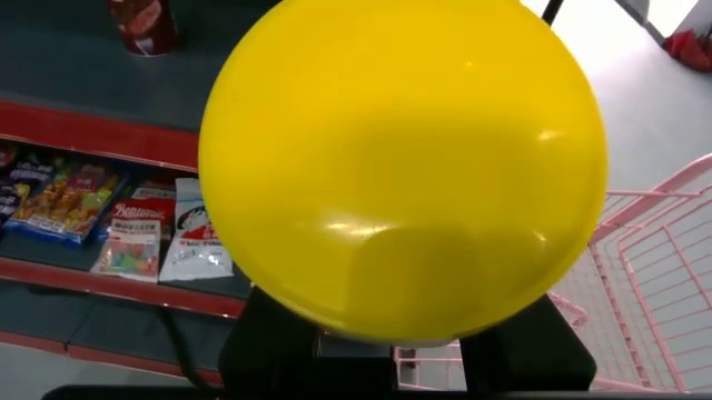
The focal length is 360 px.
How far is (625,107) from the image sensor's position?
7.437ft

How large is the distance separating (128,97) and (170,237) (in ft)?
1.362

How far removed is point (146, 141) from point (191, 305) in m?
0.447

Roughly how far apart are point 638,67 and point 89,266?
3.207 metres

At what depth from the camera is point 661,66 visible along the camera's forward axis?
2.517 meters

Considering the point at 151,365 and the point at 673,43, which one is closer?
the point at 151,365

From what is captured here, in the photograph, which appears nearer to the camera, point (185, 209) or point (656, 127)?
point (185, 209)

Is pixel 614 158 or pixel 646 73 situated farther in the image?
pixel 646 73

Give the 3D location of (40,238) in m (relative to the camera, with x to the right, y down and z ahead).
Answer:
(-0.624, 0.074, 0.737)

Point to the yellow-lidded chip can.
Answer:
[403, 167]

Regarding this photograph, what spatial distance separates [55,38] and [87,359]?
94.7 cm

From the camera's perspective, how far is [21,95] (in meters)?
0.384

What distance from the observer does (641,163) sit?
2001mm

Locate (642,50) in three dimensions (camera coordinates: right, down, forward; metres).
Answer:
(2.053, -1.074, 2.599)

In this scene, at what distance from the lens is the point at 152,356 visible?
1.017 m

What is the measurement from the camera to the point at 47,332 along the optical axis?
3.400 feet

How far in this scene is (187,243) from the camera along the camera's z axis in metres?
0.725

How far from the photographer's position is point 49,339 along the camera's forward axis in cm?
102.8
